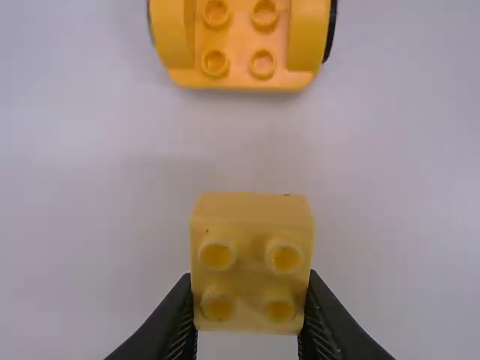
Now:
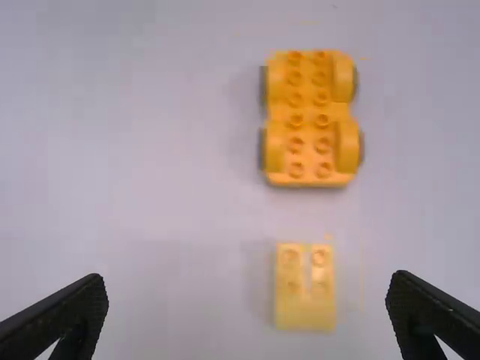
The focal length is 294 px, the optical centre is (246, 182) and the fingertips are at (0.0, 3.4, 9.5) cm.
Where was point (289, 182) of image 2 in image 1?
[204, 86]
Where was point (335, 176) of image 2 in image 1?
[282, 76]
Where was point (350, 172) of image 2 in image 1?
[307, 69]
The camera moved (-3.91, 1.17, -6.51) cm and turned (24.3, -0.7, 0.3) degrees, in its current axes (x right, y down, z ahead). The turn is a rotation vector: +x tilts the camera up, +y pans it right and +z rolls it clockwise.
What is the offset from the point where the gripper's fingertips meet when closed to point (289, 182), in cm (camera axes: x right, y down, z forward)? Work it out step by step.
Same point in image 1: (204, 86)
Lens distortion: small
With the camera's turn undone = (204, 86) rotated by (-24.3, 0.7, -0.3) degrees = (209, 214)
Disparity in x = 209 - 289 = -80 px
Pixels from centre = 209 - 246 = -37 px
Depth = (focal length * move right - pixels from centre * move ahead) / disparity = (294 * (-3.91) - (-37) * (-6.51)) / (-80) = (-1149.54 - 240.87) / (-80) = -1390.41 / (-80) = 17.4 cm
Right of the camera = (x - centre x) * depth / focal length = (289 - 246) * 17.4 / 294 = 2.5 cm
Down from the camera = (y - centre y) * depth / focal length = (182 - 182) * 17.4 / 294 = 0.0 cm
Offset = (right, down, depth) - fingertips = (2.5, 0.0, 17.4) - (0.0, 3.4, 9.5) = (2.5, -3.4, 7.9) cm
If I closed now, would that point be between the fingertips? no
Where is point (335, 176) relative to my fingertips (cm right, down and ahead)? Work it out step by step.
Same point in image 1: (282, 76)
Lens distortion: small
With the camera's turn undone = (282, 76) rotated by (-24.3, 0.7, -0.3) degrees = (283, 205)
Disparity in x = 283 - 335 = -52 px
Pixels from centre = 283 - 246 = 37 px
Depth = (focal length * move right - pixels from centre * move ahead) / disparity = (294 * (-3.91) - 37 * (-6.51)) / (-52) = (-1149.54 - (-240.87)) / (-52) = -908.67 / (-52) = 17.5 cm
Right of the camera = (x - centre x) * depth / focal length = (335 - 246) * 17.5 / 294 = 5.3 cm
Down from the camera = (y - centre y) * depth / focal length = (176 - 182) * 17.5 / 294 = -0.4 cm
Offset = (right, down, depth) - fingertips = (5.3, -0.4, 17.5) - (0.0, 3.4, 9.5) = (5.3, -3.8, 8.0) cm
If I closed now, would that point be between the fingertips? no
